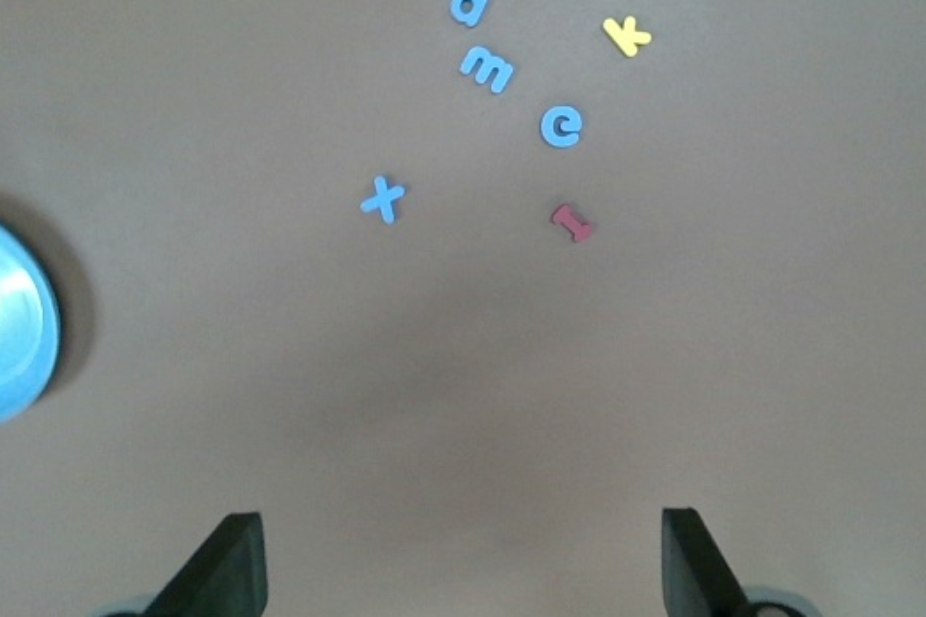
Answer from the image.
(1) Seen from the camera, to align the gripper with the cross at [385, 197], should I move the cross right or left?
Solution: right
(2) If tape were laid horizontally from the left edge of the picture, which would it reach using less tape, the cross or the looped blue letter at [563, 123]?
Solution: the cross
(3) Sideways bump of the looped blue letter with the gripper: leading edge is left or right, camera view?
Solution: right
